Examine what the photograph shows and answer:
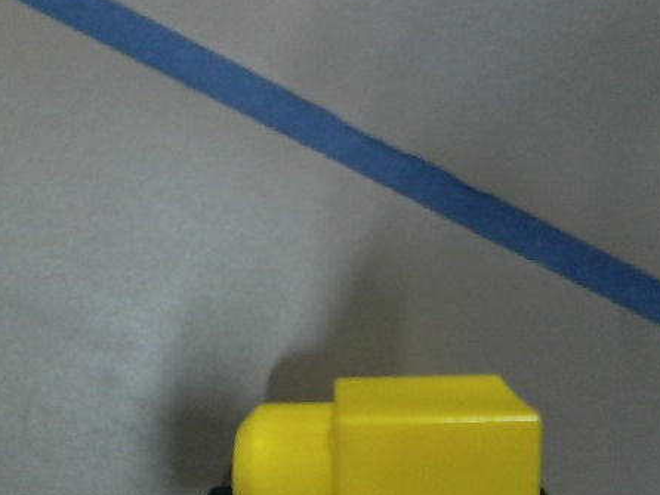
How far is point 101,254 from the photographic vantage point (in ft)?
0.598

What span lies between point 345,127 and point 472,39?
0.141ft

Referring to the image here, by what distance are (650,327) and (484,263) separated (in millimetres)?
51

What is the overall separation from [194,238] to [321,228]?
0.034m

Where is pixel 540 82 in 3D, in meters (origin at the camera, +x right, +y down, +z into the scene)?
(0.058, -0.046, 0.190)

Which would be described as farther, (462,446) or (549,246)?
(549,246)

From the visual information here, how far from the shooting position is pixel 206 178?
18.4 cm

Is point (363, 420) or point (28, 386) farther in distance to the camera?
point (28, 386)

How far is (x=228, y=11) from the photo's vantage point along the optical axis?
184 millimetres

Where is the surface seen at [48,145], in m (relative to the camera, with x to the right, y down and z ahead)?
(-0.074, -0.027, 0.181)

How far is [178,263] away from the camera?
0.183 metres

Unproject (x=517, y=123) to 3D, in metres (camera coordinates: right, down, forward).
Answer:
(0.052, -0.034, 0.190)

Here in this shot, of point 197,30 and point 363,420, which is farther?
point 197,30

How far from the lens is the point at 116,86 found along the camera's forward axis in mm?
182

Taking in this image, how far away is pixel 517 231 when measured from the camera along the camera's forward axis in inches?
7.46

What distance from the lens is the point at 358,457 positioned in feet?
0.427

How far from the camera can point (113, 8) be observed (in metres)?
0.181

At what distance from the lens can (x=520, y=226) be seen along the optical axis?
189 millimetres

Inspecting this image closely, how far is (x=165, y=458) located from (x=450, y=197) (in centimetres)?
10.5

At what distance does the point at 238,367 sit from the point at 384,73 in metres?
0.089

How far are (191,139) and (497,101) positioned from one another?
0.276 ft
